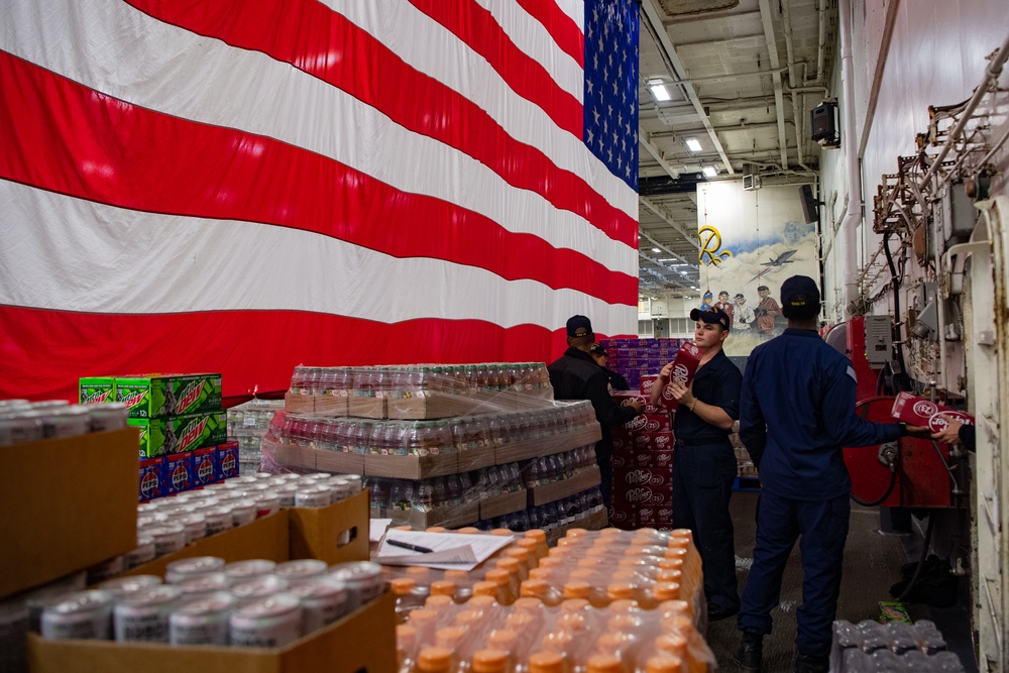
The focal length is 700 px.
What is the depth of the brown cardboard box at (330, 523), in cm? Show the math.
Endpoints: (288, 526), (370, 526)
Real span ≈ 18.9 cm
Span in pixels = 370 - 288 = 82 px
Distance = focal length * real span / span in pixels = 700 * 18.9 / 82 = 161.3 cm
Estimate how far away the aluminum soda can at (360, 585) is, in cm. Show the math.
Endpoints: (329, 571), (385, 587)
Real span ≈ 8.9 cm
Span in pixels = sqrt((385 - 329)^2 + (587 - 571)^2) = 58 px
Distance = focal length * real span / span in pixels = 700 * 8.9 / 58 = 107.4 cm
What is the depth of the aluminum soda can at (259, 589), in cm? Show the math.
Endpoints: (234, 596), (285, 579)
Real span ≈ 8.0 cm
Span in pixels = sqrt((285 - 234)^2 + (596 - 579)^2) = 54 px
Distance = focal length * real span / span in pixels = 700 * 8.0 / 54 = 103.7 cm
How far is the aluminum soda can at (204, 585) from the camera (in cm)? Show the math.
Endpoints: (180, 589), (229, 578)
Real span ≈ 7.9 cm
Span in pixels = sqrt((229 - 180)^2 + (589 - 578)^2) = 50 px
Distance = focal length * real span / span in pixels = 700 * 7.9 / 50 = 110.6 cm
